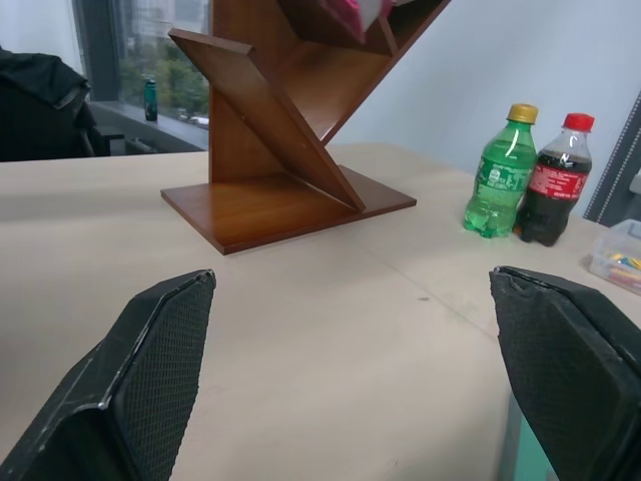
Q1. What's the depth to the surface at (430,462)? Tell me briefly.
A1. About 21.8 cm from the camera.

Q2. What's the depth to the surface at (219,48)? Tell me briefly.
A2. About 37.1 cm from the camera.

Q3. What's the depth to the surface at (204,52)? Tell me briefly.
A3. About 40.7 cm from the camera.

